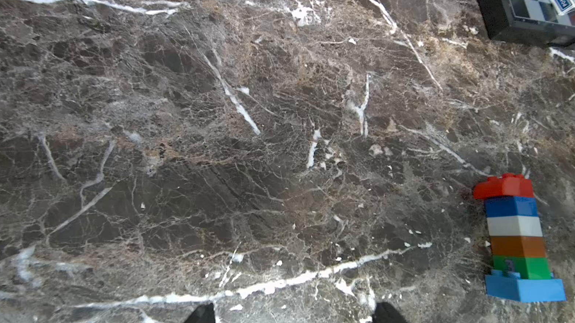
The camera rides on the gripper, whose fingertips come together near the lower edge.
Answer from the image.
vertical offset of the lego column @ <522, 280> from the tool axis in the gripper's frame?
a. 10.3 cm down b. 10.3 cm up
a
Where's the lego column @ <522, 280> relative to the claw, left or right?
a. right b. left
a
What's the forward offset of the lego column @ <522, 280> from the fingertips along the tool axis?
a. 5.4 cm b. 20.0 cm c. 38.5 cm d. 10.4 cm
d
